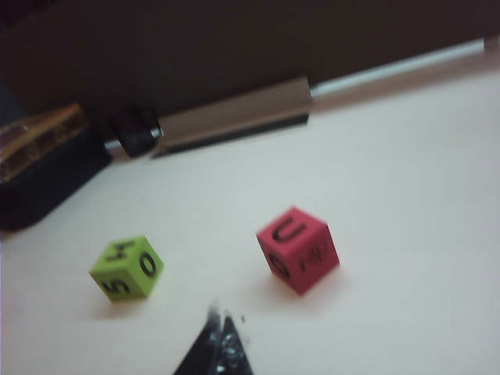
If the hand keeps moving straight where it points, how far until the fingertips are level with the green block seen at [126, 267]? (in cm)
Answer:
about 22 cm
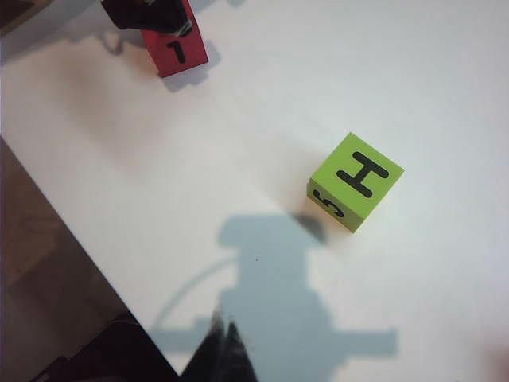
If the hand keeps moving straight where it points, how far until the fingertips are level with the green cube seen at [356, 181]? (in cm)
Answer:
about 18 cm
